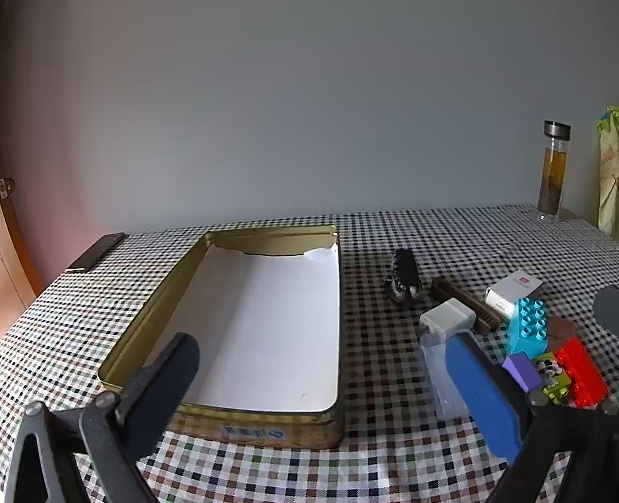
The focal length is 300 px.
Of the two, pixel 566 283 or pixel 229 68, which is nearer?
pixel 566 283

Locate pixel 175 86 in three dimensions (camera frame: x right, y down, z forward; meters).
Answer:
(-0.261, -0.315, 0.464)

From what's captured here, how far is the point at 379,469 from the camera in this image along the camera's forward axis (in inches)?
6.05

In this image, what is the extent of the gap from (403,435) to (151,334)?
24.7 centimetres

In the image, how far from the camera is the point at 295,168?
0.539m

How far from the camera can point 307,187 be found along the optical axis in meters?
0.555

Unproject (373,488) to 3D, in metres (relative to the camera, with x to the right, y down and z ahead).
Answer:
(0.039, 0.152, 0.142)

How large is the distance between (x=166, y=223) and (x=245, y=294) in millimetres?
360

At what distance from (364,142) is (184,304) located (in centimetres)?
40.8

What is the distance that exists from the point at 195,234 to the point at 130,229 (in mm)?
204

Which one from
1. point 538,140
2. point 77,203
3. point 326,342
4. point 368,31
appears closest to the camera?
point 326,342

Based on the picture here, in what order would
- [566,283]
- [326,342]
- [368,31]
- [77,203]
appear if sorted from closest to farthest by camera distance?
[326,342] → [566,283] → [368,31] → [77,203]

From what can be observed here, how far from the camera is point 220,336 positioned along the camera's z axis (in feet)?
0.917

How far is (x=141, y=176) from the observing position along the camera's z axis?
0.543 metres

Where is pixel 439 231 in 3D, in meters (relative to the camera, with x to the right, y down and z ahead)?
(0.220, -0.034, 0.466)

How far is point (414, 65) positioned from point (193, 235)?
524mm

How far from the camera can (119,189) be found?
555 mm

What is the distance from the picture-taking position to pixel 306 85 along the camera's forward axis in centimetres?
46.8

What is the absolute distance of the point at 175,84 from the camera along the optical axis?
1.517 feet

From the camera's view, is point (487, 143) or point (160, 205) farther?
point (160, 205)

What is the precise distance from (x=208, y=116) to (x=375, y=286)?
1.396 feet

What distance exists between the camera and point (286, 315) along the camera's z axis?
12.04 inches

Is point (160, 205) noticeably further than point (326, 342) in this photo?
Yes
